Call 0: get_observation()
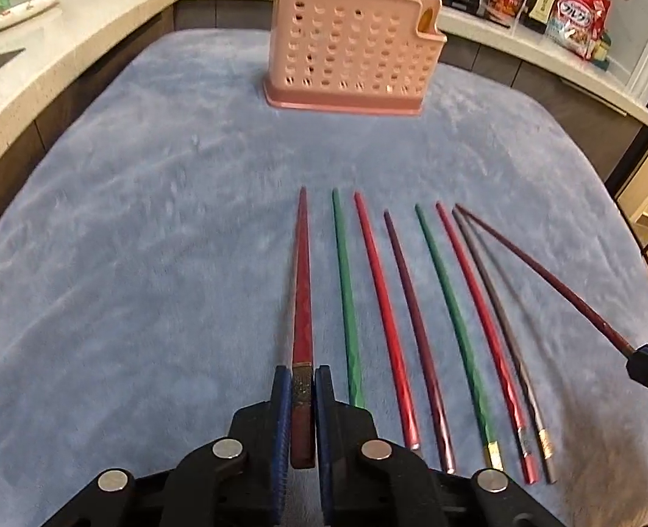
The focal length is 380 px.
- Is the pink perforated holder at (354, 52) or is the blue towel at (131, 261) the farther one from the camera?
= pink perforated holder
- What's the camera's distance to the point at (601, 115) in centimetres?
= 80.1
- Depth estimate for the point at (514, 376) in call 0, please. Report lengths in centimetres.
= 23.6
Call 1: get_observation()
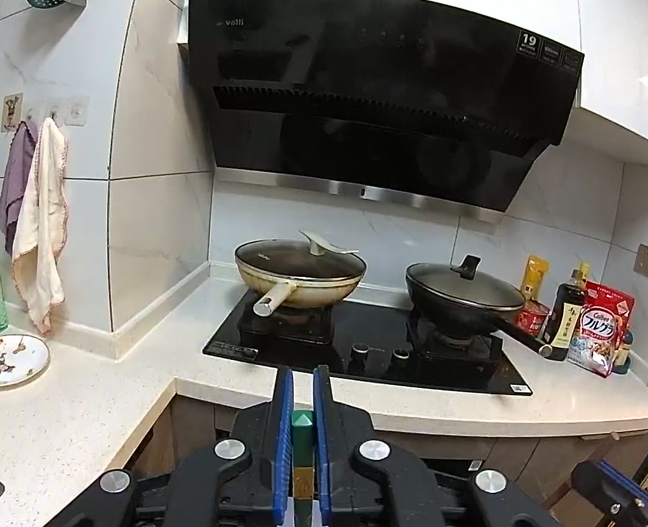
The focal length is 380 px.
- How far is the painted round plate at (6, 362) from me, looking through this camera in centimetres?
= 53.1
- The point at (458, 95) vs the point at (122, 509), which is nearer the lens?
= point at (122, 509)
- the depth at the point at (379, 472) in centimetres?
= 6.7
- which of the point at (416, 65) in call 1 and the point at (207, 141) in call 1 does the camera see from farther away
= point at (207, 141) in call 1
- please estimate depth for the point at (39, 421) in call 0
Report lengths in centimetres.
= 15.8
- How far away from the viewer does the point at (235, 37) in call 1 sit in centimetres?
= 70.5
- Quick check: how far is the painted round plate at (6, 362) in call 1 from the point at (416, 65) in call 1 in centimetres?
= 105.5
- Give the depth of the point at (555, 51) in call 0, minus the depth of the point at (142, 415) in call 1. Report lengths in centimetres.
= 23.3
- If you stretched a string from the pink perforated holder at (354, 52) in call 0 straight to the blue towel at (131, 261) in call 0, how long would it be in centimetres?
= 28.8
